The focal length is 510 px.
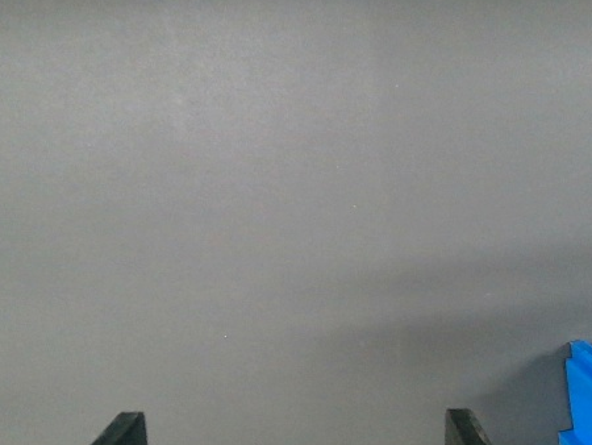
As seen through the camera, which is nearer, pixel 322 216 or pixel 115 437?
pixel 115 437

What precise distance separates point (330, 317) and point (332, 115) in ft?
0.745

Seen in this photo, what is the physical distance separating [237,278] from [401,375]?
0.740ft

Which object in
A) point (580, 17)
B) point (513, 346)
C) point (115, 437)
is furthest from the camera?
point (513, 346)

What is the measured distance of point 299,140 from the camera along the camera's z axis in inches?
21.93

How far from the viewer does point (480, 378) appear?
0.586m

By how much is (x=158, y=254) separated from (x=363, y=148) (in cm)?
25.7

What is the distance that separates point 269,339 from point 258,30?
13.28 inches

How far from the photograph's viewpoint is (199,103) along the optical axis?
1.826ft

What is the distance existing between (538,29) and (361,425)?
0.488m

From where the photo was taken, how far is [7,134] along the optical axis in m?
0.571

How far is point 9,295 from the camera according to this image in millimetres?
597

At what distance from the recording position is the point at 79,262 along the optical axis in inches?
23.16

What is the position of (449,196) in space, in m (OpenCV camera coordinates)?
(0.170, -0.028, 0.558)

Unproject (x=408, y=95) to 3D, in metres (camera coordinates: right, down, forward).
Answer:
(0.120, -0.135, 0.544)

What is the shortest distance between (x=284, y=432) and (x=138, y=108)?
0.408m

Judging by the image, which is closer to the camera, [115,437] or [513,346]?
[115,437]

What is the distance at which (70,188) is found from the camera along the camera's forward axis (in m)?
0.576

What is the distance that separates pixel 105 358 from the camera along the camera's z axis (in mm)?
604

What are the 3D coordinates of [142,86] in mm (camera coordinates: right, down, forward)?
(-161, -143, 557)

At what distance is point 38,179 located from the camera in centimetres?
57.7

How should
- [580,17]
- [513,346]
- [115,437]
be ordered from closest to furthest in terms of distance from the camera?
[115,437] → [580,17] → [513,346]
